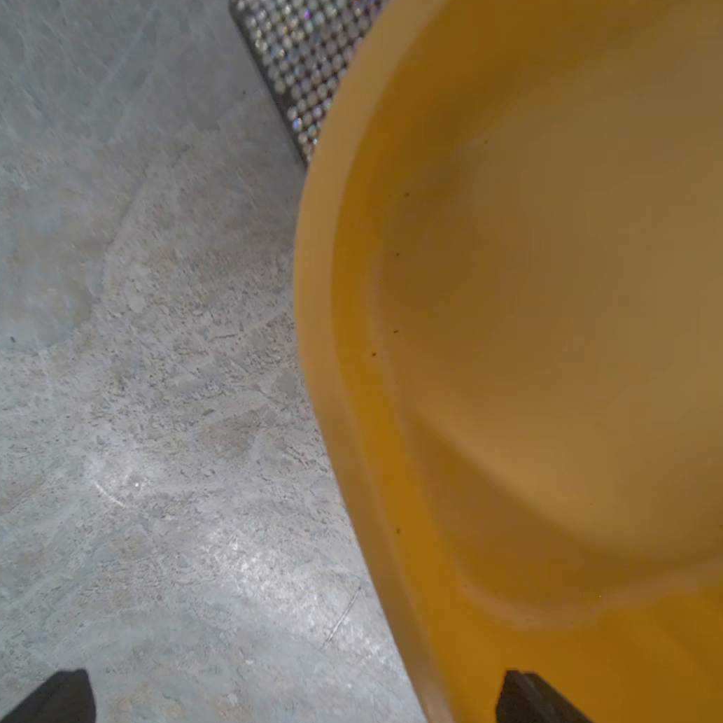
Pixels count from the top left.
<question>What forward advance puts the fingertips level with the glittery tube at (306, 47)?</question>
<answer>8.3 centimeters</answer>
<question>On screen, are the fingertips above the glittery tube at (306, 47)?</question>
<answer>no</answer>
